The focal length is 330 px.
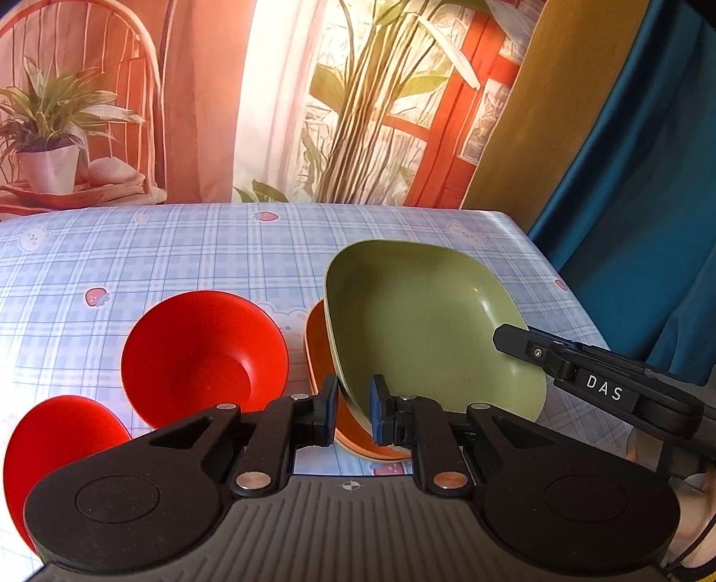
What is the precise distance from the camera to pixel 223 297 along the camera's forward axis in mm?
239

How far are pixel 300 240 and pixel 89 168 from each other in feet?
1.225

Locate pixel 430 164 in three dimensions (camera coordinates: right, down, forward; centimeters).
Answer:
(12.6, -21.4, 49.7)

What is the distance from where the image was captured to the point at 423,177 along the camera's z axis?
0.515 m

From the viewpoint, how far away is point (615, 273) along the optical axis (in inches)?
16.01

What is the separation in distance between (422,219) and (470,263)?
0.902 ft

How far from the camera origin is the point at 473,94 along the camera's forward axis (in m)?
0.417

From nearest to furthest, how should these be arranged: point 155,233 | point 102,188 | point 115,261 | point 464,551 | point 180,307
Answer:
1. point 464,551
2. point 180,307
3. point 115,261
4. point 155,233
5. point 102,188

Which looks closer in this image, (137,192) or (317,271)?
(317,271)

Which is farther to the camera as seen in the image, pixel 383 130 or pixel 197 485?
pixel 383 130

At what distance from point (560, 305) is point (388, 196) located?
1.063 ft

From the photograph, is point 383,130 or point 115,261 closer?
point 115,261

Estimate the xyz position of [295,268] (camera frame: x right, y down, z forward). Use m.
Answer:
(-0.058, -0.032, 0.349)

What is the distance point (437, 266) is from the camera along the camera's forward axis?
0.228 m

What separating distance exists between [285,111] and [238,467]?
0.461 metres

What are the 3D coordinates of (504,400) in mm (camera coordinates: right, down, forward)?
(95, 63, 187)

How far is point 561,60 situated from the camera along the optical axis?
417 millimetres

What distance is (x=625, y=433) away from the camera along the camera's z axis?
0.964 ft

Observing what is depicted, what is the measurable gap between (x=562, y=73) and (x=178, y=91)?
0.665m

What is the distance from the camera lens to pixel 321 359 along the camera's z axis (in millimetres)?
239

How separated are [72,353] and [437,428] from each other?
297mm

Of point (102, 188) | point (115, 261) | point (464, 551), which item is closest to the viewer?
point (464, 551)

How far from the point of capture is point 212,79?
345 millimetres
